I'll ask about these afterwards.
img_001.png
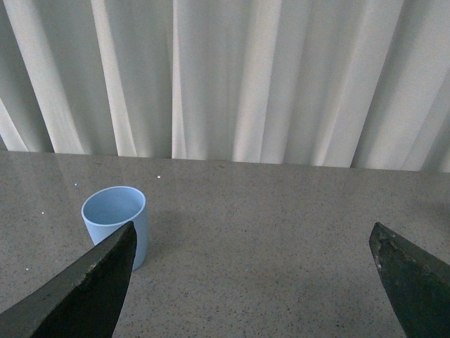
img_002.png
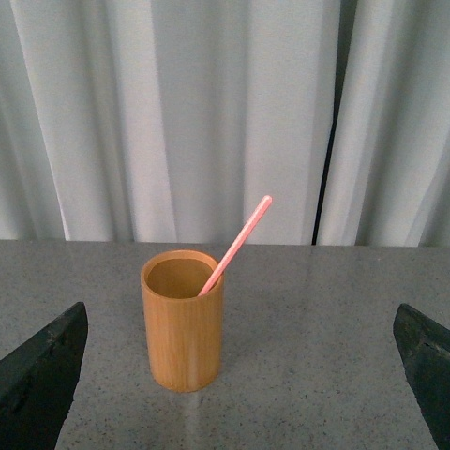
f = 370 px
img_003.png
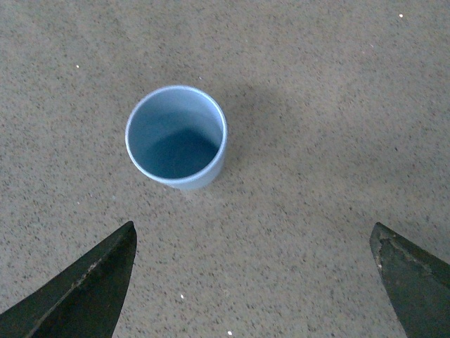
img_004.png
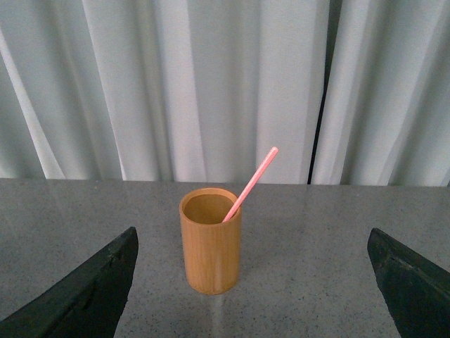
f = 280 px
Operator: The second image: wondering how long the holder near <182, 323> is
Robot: approximately 15 centimeters
